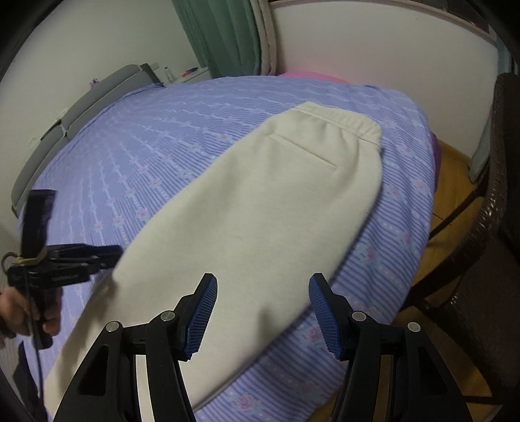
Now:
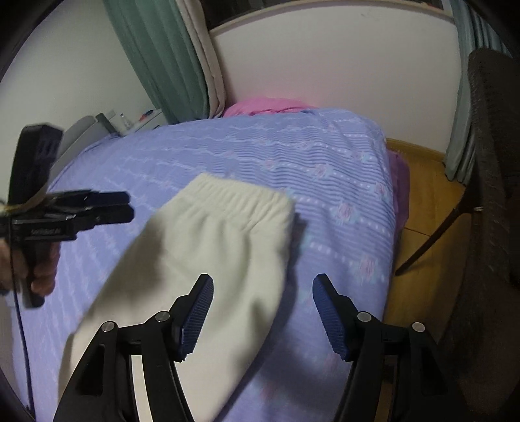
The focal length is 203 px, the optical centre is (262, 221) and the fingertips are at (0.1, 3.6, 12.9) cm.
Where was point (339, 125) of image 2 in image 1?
[397, 100]
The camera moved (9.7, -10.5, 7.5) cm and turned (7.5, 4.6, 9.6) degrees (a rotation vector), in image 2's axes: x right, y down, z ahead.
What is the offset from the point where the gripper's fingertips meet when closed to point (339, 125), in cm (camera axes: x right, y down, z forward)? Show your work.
Match in image 1: (397, 100)
Lens distortion: too large to triangulate
Estimated depth ≈ 26.8 cm
Right of the camera ≈ 11.7 cm
Down from the camera ≈ -14.8 cm
From the fingertips = (right, down, depth) - fingertips = (11.7, -14.8, 26.8) - (0.1, 3.6, 12.9) = (11.6, -18.4, 13.9) cm
Is that point where the fingertips would close? no
